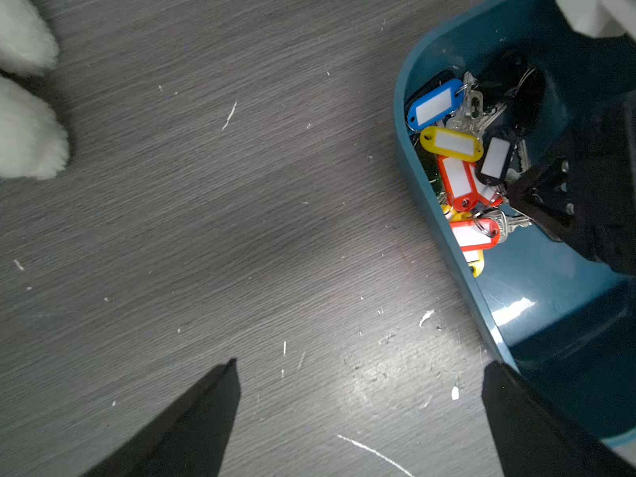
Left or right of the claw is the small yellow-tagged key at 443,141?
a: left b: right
b
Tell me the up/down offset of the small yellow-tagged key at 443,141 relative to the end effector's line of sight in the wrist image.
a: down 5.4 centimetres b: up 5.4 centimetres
b
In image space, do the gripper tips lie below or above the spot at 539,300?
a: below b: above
a
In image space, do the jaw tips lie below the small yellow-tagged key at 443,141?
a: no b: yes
b
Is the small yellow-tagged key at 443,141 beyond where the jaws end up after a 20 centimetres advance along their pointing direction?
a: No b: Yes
a
